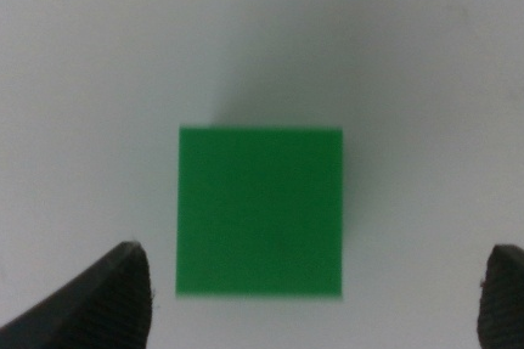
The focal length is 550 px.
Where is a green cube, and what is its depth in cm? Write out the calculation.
Position in the image: (259, 210)
Opposite edges: (259, 127), (259, 297)
Span in the image = 297 − 127 = 170 px
Physical span ≈ 5.1 cm
Distance = focal length × physical span / span in the image = 550 × 5.1 / 170 = 16.5 cm
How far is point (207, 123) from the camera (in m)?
0.211
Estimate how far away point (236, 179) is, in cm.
16.6
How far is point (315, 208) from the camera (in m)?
0.174
